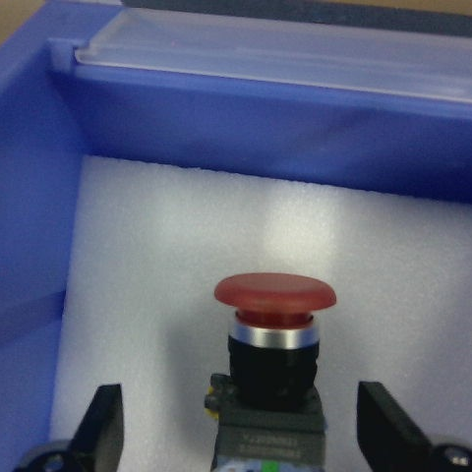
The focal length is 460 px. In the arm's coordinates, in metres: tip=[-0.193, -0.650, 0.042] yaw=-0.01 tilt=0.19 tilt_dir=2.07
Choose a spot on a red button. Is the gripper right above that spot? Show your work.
Red button: at (268, 300)
Spot straight below the gripper: (238, 400)
Error right in the picture ≈ 0.011 m
Error up in the picture ≈ 0.037 m
Picture right, in the arm's axes = (cos(yaw), sin(yaw)) = (cos(-0.01), sin(-0.01)) = (1.000, -0.010)
Picture up, in the arm's axes = (-sin(yaw), cos(yaw)) = (0.010, 1.000)
Move = error right * picture right + error up * picture up = 0.011 * (1.000, -0.010) + 0.037 * (0.010, 1.000) = (0.011, 0.037) m
Goal = tip + move = (-0.193, -0.650) + (0.011, 0.037) = (-0.182, -0.613) m
Length of the move = sqrt(0.011^2 + 0.037^2) = 0.039 m
Lined up (within 0.02 m)? 0.039 >= 0.02, so no
